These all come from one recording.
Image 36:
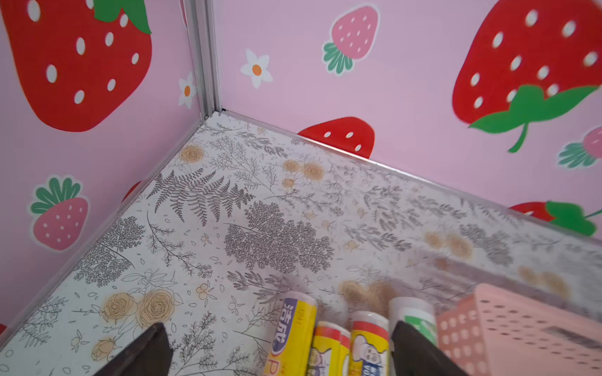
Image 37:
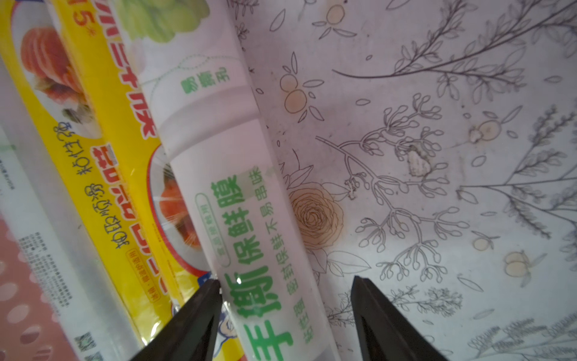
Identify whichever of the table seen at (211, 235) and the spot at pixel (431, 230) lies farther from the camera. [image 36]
the spot at pixel (431, 230)

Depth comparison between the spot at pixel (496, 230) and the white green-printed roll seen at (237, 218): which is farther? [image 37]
the spot at pixel (496, 230)

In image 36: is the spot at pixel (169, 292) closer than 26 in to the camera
yes

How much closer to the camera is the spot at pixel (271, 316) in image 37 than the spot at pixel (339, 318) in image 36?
8 in

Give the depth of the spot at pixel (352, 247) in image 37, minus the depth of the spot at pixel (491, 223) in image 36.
-11 in

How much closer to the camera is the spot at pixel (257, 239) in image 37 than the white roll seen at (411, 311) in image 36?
7 in

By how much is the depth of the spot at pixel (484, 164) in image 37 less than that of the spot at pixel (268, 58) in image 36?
13 in

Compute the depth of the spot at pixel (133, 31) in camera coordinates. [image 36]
11 in

